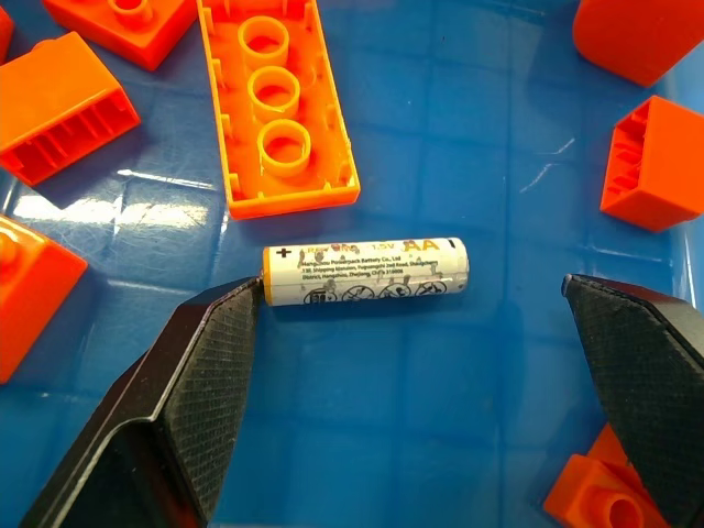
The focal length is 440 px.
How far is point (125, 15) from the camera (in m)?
0.11
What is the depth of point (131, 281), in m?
0.10
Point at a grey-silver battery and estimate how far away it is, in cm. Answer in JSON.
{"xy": [367, 272], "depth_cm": 9.9}
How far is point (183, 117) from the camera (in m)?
0.12
